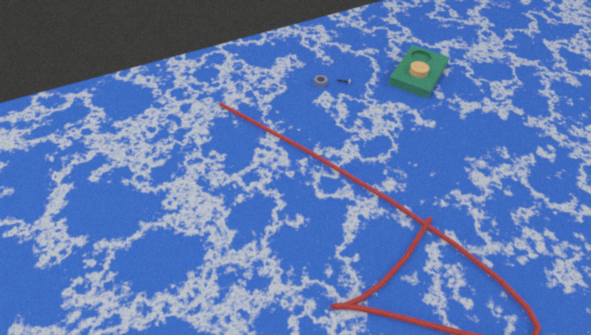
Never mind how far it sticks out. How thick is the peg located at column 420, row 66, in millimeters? 24 mm
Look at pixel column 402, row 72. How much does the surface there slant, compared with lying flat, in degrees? 0 deg
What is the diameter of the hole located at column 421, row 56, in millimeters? 27 mm
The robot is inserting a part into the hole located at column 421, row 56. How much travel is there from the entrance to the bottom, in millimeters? 5 mm
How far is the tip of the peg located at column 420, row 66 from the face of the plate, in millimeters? 8 mm
